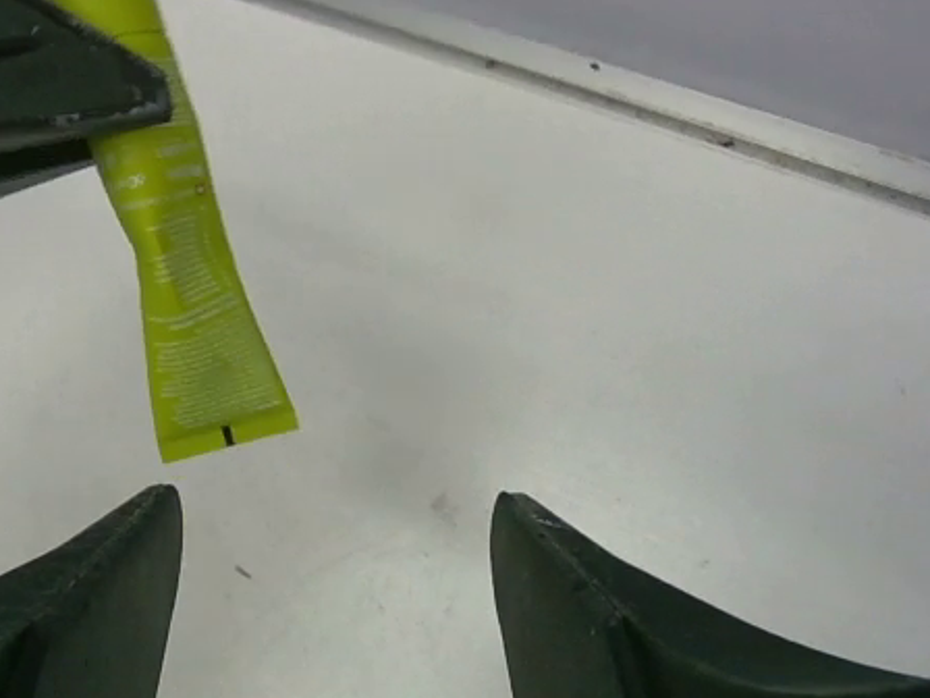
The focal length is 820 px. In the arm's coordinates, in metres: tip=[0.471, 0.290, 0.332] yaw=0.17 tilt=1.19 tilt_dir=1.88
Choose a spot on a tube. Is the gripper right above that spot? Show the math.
Tube: pixel (177, 264)
Spot straight below the gripper: (536, 609)
Offset right in the image ~ -0.068 m
Offset up in the image ~ 0.085 m
Image right, in the arm's axes = (cos(yaw), sin(yaw)) = (cos(0.17), sin(0.17)) = (0.986, 0.169)
Image up, in the arm's axes = (-sin(yaw), cos(yaw)) = (-0.169, 0.986)
Move = offset right * image right + offset up * image up = -0.068 * (0.986, 0.169) + 0.085 * (-0.169, 0.986) = (-0.081, 0.072) m
Goal = tip + move = (0.471, 0.290) + (-0.081, 0.072) = (0.390, 0.362) m
Distance to move = sqrt((-0.081)**2 + 0.072**2) = 0.108 m
Lined up (within 0.02 m)? 0.108 >= 0.02, so no
